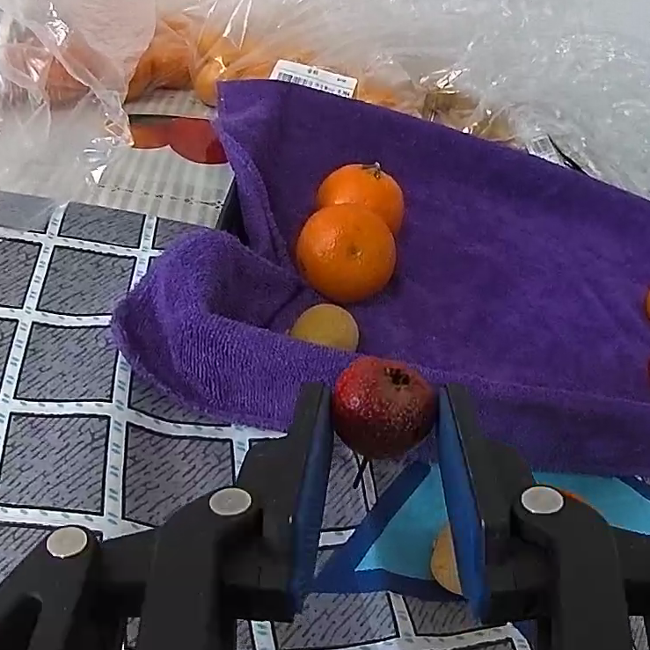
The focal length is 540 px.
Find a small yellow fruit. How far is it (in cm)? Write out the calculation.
Location: (323, 328)
Edge pixels: (298, 318), (359, 333)
Size in pixels = sqrt((359 - 298)^2 + (333 - 318)^2) = 63 px
Actual size ≈ 2.2 cm
Depth = focal length * actual size / size in pixels = 540 * 2.2 / 63 = 18.9 cm
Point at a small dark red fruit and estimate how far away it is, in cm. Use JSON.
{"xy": [383, 407], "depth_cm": 11.1}
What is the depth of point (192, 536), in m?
0.068
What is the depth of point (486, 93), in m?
0.385
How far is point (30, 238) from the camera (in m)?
0.190
